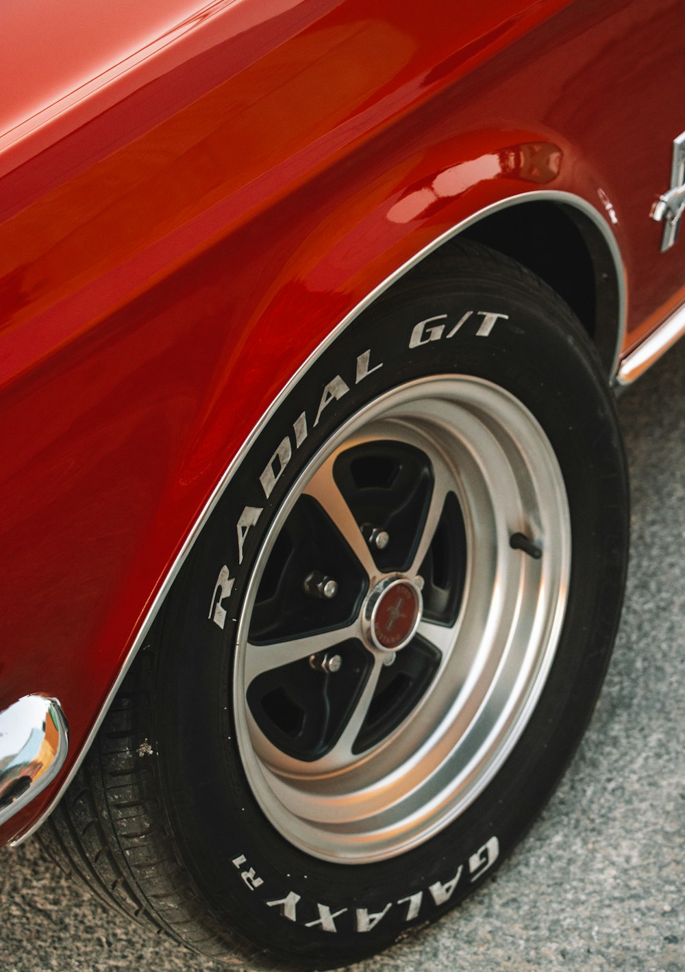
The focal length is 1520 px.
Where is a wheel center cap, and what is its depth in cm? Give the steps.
Position in the image: (393, 612)
Opposite edges: (386, 650), (400, 576)
Span in the image = √((400 − 386)² + (650 − 576)²) = 75 px
Physical span ≈ 5.8 cm
Depth = focal length × physical span ÷ span in the image = 1520 × 5.8 ÷ 75 = 117.5 cm
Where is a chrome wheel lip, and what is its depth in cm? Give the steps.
Position in the image: (459, 686)
Opposite edges: (358, 861), (514, 398)
Span in the image = √((514 − 358)² + (861 − 398)²) = 489 px
Physical span ≈ 38.6 cm
Depth = focal length × physical span ÷ span in the image = 1520 × 38.6 ÷ 489 = 120.0 cm
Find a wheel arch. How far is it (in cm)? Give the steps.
Position in the image: (503, 238)
Opposite edges: (11, 841), (596, 209)
Span in the image = √((596 − 11)² + (841 − 209)²) = 861 px
Physical span ≈ 66.5 cm
Depth = focal length × physical span ÷ span in the image = 1520 × 66.5 ÷ 861 = 117.4 cm
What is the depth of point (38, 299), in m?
0.832
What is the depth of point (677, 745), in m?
1.354
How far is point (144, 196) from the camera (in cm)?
85.5
